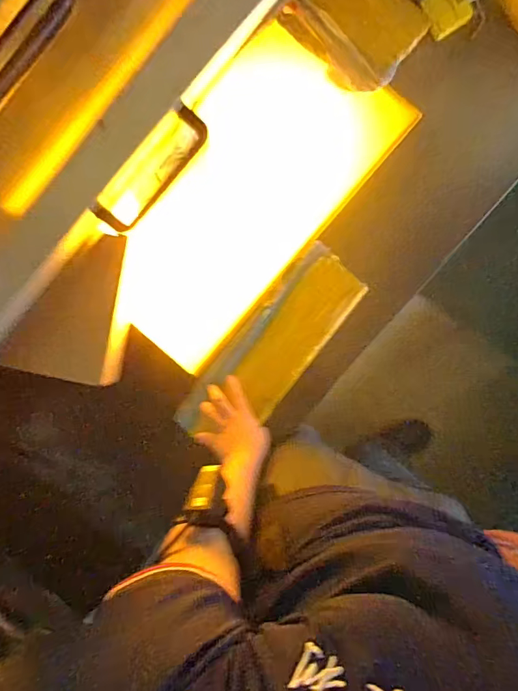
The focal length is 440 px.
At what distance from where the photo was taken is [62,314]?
724 mm

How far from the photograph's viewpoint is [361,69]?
776mm

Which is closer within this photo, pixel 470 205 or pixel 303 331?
pixel 303 331

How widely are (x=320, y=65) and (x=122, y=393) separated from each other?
2.309 ft

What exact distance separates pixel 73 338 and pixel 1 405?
0.219m

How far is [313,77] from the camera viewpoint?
31.03 inches

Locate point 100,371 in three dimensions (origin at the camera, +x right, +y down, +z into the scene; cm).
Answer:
(-26.9, 4.7, 73.9)

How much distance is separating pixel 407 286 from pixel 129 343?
680mm

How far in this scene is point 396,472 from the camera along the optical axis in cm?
116.9

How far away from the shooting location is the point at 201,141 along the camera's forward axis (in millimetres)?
616

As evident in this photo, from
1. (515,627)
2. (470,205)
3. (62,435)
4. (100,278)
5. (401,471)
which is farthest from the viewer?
(401,471)

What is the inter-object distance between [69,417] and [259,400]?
1.242 feet

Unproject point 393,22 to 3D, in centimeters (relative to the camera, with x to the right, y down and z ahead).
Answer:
(22.9, -54.8, 75.5)

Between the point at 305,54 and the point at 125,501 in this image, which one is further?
the point at 125,501

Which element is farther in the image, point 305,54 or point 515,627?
point 305,54

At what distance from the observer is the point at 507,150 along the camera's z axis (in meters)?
0.899

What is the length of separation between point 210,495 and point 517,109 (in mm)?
916

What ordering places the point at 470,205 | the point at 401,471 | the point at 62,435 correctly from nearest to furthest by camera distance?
the point at 62,435 → the point at 470,205 → the point at 401,471

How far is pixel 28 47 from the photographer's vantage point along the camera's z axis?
0.554 meters

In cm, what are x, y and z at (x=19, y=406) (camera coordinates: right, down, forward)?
(-45.1, 11.8, 81.9)

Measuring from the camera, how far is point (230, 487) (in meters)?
0.668

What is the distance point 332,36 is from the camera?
0.767 metres
